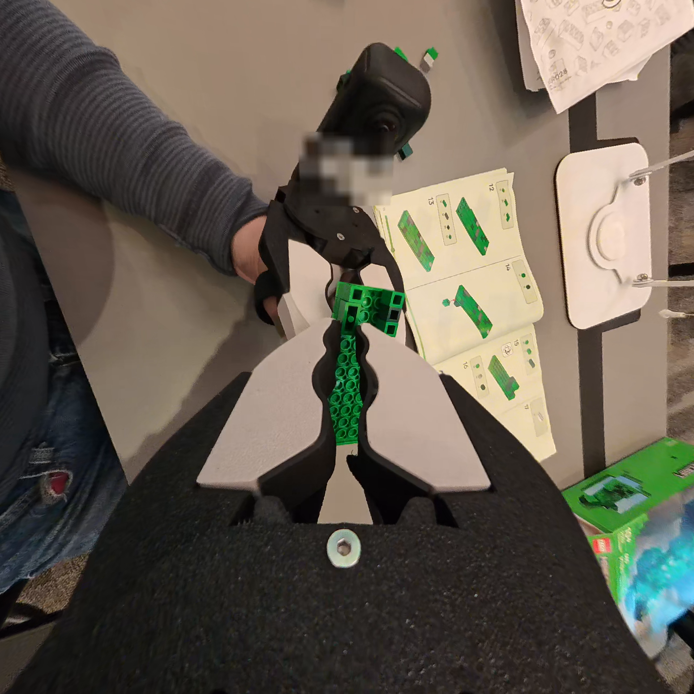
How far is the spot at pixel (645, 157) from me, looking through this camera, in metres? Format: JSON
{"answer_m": 0.40}
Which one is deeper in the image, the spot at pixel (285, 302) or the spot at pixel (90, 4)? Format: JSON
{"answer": "spot at pixel (90, 4)"}
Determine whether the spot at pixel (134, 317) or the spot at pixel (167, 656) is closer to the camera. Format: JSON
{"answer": "spot at pixel (167, 656)"}
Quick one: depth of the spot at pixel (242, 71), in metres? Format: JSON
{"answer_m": 0.25}
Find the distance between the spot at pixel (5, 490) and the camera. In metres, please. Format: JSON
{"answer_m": 0.23}
